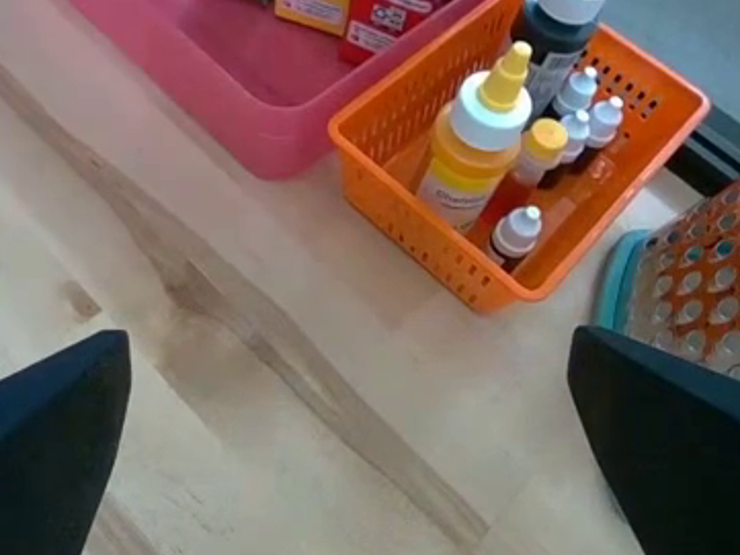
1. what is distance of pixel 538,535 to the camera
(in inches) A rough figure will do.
11 inches
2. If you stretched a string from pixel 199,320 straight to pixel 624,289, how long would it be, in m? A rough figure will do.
0.20 meters
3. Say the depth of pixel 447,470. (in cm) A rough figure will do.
28 centimeters
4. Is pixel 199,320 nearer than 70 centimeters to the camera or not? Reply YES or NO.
YES
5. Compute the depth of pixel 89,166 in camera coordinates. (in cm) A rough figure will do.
31 centimeters
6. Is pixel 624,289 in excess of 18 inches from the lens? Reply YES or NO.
NO
